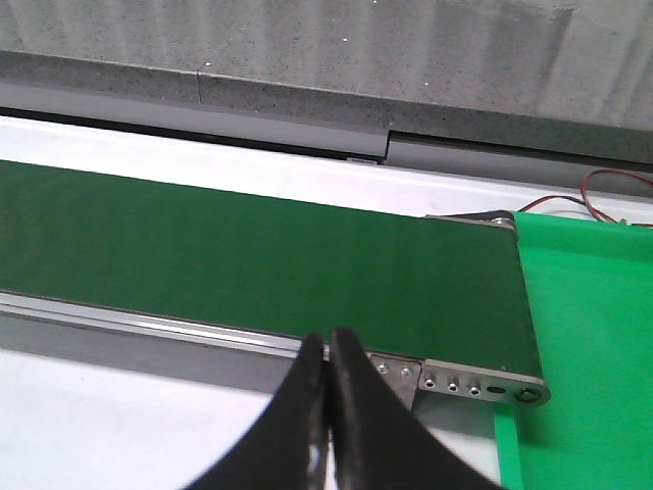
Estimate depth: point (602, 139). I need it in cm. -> 55.8
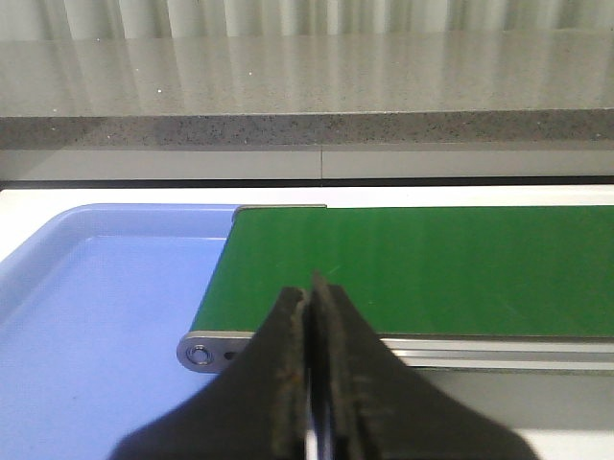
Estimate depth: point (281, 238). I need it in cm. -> 35.6
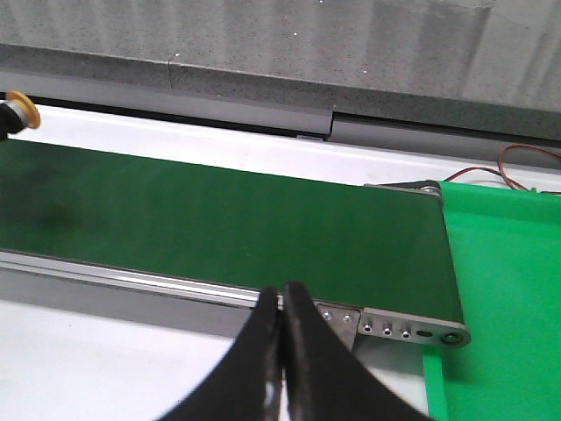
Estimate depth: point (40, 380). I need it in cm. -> 35.5
